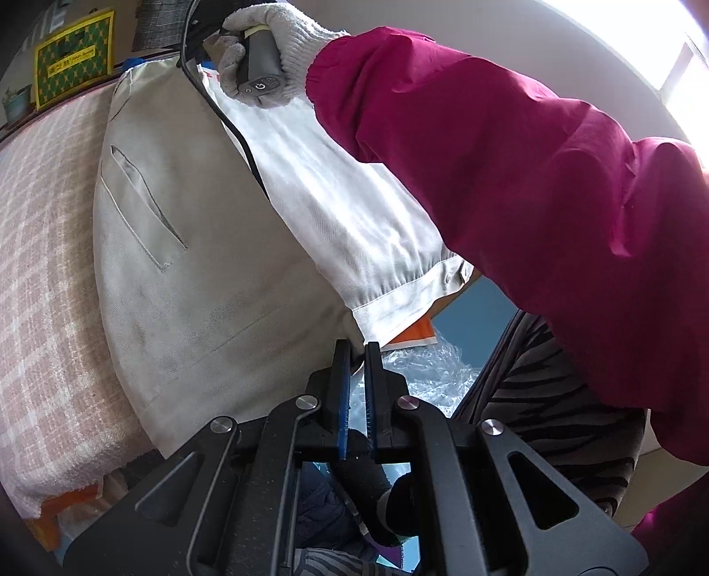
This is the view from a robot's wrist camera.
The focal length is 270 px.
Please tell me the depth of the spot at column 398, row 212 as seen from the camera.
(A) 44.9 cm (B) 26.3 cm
B

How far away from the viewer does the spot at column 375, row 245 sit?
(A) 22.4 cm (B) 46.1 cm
A

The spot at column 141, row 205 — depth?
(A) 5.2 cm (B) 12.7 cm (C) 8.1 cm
B

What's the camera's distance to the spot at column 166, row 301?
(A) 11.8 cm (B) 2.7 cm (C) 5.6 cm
A

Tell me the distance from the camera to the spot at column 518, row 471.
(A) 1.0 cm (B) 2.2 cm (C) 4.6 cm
C

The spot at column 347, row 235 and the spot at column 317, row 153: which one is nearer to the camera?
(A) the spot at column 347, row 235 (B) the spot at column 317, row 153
A

